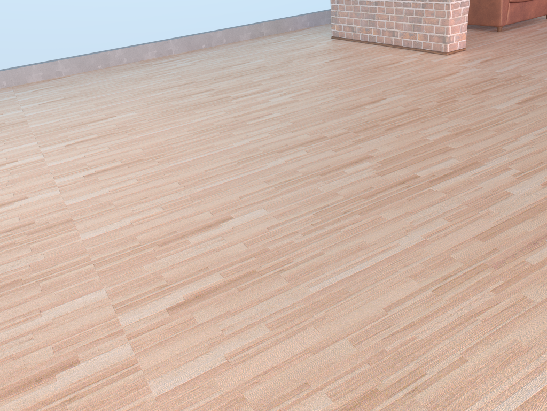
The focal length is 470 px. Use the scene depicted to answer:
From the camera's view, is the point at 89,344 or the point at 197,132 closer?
the point at 89,344

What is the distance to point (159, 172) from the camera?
2101 millimetres

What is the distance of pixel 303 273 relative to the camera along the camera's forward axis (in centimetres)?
135

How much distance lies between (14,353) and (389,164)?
145 cm

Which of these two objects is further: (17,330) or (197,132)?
(197,132)

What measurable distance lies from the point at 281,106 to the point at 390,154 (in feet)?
3.18

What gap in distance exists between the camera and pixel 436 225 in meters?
1.50

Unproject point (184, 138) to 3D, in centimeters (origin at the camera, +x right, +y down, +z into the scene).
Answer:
(-47, -35, 247)

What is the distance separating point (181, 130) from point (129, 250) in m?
1.18

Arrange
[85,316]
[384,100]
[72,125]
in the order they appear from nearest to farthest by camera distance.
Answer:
[85,316] → [384,100] → [72,125]

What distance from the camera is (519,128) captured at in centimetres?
214

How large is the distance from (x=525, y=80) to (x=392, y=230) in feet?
6.10

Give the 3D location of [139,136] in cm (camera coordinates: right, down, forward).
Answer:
(-72, -37, 257)

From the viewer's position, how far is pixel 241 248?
1.49m

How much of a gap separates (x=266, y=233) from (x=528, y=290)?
0.77 meters

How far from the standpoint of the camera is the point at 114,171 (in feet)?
7.08

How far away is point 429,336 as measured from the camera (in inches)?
42.9

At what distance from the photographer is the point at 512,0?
3.97m

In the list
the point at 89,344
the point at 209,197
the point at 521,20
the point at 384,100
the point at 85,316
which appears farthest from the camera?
the point at 521,20

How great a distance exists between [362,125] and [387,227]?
975 millimetres

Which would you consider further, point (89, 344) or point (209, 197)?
point (209, 197)

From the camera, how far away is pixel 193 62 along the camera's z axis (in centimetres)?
422

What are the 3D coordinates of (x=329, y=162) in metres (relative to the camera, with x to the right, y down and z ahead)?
(0.24, -0.18, 2.01)
